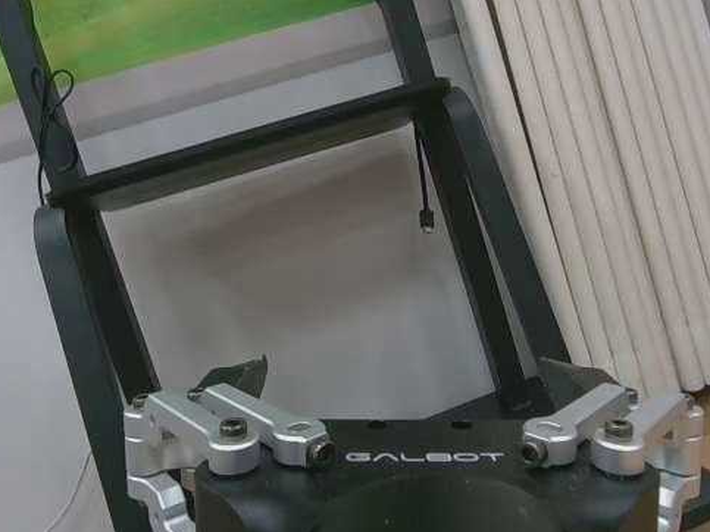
How far away from the viewer does point column 59, row 85 sit? Reply in plain English.

The estimated depth of point column 59, row 85 from the camera is 0.883 metres.

I'm trying to figure out if point column 409, row 28 or point column 316, row 319 is closer to the camera. Which? Reply in plain English.

Out of point column 409, row 28 and point column 316, row 319, closest to the camera is point column 409, row 28.

Work out how far point column 653, row 163 is from the camera's viewpoint. Reply in plain English.

In camera coordinates, point column 653, row 163 has a depth of 0.860 metres.

camera to point column 241, row 88 distance pls
Reply in plain English.

The scene depth at point column 241, row 88 is 0.923 metres.

Check whether the distance from the camera to point column 30, row 509 exceeds 0.6 metres. Answer yes or no.

yes

Can you tell how far point column 74, row 19 is from the camera? Reply in plain English.

The estimated depth of point column 74, row 19 from the camera is 0.883 metres.

